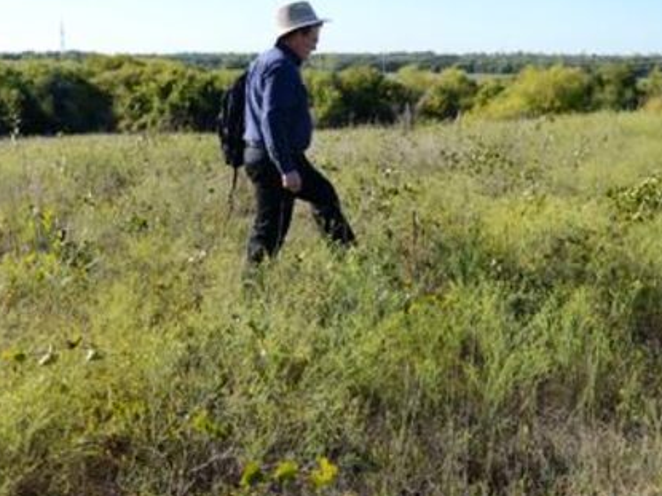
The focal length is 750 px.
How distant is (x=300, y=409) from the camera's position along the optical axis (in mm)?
2883

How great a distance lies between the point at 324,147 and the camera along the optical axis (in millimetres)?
10597

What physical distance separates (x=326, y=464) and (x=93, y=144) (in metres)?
10.5

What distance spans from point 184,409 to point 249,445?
1.17 ft

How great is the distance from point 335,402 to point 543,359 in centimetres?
103

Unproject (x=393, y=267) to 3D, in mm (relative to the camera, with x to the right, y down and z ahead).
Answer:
(347, 114, 4302)

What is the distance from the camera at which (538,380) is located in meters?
3.35

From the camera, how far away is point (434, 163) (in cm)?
931

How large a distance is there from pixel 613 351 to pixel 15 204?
4.89 meters

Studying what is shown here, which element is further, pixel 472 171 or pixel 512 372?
pixel 472 171

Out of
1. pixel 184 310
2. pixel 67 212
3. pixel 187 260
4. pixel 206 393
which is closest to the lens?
pixel 206 393

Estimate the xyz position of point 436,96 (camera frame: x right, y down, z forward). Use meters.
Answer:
(4.00, -5.83, 29.89)

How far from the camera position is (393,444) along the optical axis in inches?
108

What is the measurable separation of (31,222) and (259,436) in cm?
309

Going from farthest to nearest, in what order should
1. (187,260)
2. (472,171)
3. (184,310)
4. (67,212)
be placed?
(472,171), (67,212), (187,260), (184,310)

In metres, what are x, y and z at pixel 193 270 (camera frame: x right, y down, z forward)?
(-0.86, 0.14, 4.61)

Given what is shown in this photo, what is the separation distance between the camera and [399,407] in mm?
3082

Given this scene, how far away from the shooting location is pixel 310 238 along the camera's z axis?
5.69 meters

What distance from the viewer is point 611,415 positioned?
3240 millimetres

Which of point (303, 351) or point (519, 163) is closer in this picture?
point (303, 351)

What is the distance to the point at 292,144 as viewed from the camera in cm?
436

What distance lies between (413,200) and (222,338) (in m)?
3.32
